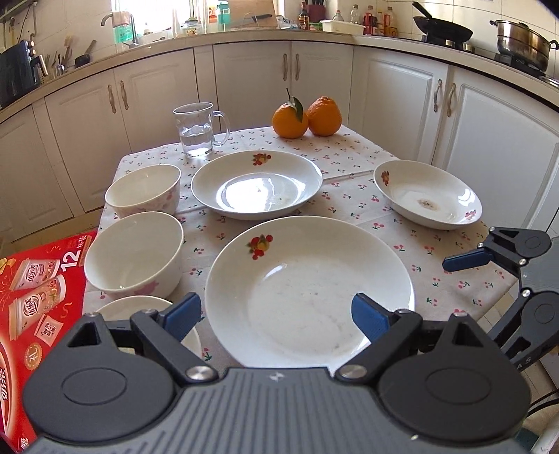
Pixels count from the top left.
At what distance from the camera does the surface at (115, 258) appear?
241 mm
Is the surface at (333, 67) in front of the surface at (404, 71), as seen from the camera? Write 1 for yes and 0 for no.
0
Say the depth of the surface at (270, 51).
1016 mm
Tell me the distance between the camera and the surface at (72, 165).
959 mm
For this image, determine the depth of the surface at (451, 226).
274 mm
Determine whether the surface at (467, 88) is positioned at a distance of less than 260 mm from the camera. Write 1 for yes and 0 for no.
0
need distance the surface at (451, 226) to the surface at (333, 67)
1258 mm
